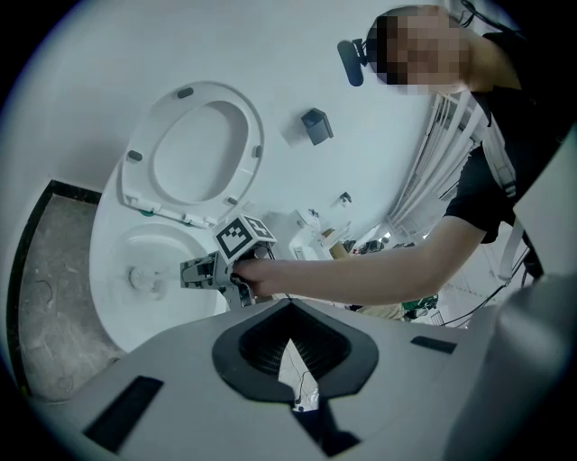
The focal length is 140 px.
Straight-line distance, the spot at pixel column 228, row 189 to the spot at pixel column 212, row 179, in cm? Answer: I'd say 6.2 centimeters.
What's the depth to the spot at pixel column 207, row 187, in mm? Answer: I'd estimate 396 millimeters.
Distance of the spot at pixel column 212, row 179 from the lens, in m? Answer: About 0.393 meters.
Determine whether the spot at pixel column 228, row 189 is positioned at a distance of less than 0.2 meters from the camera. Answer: no
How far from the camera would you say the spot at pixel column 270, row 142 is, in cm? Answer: Approximately 69.6 centimeters.
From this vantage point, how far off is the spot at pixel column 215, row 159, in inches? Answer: Depth: 14.3 inches.
